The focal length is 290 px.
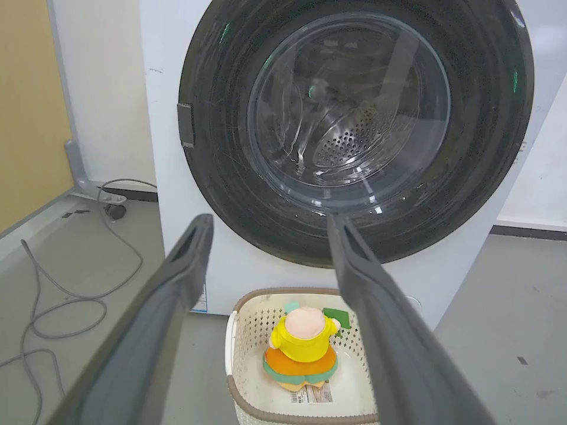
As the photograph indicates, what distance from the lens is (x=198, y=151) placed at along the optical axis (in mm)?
433

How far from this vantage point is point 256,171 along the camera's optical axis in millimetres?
496

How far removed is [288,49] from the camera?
412 mm

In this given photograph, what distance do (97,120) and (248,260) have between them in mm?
818

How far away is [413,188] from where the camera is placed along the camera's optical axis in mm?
495

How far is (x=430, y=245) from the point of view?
55.3 cm

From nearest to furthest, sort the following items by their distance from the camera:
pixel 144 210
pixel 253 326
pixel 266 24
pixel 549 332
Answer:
pixel 266 24 → pixel 253 326 → pixel 549 332 → pixel 144 210

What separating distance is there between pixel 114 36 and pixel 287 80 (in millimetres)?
740

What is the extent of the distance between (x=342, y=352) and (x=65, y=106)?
1127 mm

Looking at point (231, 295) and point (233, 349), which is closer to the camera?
point (233, 349)

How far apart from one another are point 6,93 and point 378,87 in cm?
93.8

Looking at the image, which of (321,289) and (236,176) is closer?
(236,176)

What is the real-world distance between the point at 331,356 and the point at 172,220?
40.9 cm

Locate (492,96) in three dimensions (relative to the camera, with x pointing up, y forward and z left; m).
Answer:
(0.159, 0.388, -0.286)

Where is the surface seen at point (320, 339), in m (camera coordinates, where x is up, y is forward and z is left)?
(-0.234, 0.538, -0.067)

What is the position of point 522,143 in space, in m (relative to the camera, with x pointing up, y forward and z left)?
(0.108, 0.446, -0.376)

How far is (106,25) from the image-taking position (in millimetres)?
827

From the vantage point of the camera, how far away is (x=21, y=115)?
2.522 ft

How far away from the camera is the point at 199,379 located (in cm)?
57.3

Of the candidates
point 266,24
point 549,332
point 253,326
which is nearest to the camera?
point 266,24

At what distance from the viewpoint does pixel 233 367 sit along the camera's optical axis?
17.65 inches

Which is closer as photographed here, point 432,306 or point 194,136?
point 194,136

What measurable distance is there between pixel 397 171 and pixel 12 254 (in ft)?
3.505
